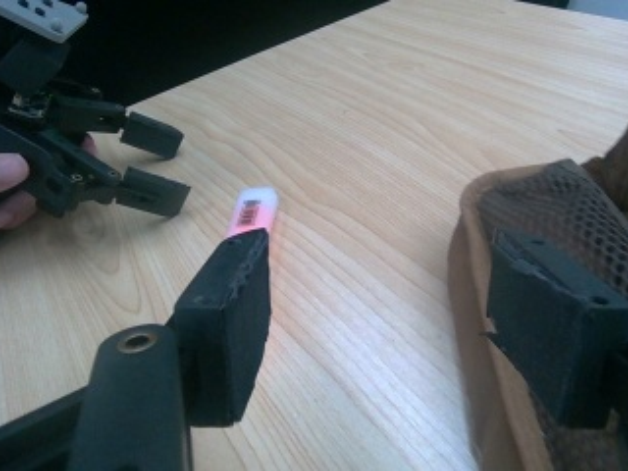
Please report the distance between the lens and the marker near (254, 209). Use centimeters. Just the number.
25.7

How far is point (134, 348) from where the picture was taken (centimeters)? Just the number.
6.7

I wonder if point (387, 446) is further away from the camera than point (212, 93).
No

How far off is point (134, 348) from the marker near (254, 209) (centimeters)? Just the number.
19.3

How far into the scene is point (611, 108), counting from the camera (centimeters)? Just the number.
29.5

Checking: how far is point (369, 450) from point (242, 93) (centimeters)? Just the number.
34.5

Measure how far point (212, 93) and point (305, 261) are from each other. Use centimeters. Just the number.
25.9

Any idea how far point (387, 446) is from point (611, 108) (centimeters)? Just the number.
28.9

